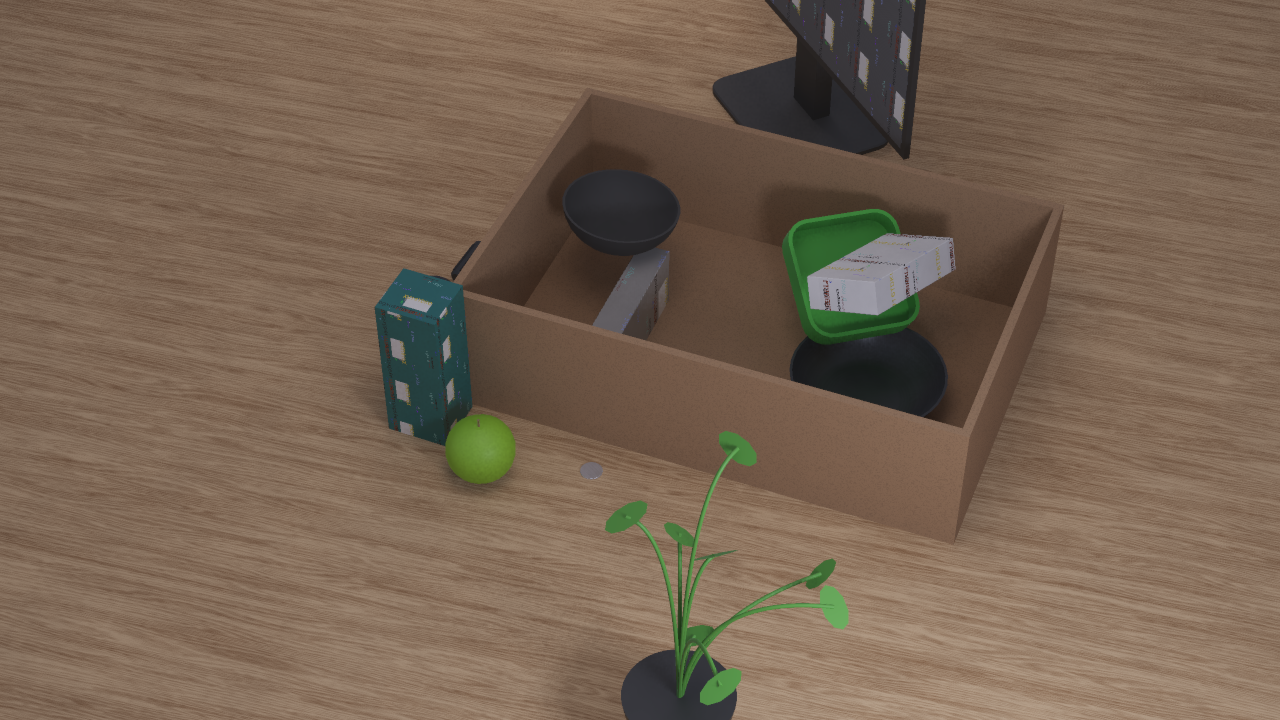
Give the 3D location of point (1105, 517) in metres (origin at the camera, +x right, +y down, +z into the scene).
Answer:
(0.514, 0.174, 2.418)

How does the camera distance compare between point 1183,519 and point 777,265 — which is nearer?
point 1183,519

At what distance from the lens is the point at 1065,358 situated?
259.8 cm

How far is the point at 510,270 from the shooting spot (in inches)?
101.64

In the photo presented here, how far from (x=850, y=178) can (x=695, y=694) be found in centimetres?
76.1

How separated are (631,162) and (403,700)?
0.81m

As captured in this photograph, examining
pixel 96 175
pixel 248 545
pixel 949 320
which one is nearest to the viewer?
pixel 248 545

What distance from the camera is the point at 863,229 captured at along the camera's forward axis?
8.507 feet

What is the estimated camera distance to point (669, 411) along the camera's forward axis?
2.42m

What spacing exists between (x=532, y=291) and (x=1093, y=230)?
713 mm

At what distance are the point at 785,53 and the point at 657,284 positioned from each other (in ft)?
1.88

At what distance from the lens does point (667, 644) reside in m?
2.29

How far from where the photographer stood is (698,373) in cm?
236.4

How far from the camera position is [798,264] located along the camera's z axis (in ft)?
8.41

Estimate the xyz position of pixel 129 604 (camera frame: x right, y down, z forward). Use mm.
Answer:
(-544, 260, 2334)

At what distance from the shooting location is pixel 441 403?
244.8 cm

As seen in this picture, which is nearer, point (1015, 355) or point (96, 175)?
point (1015, 355)
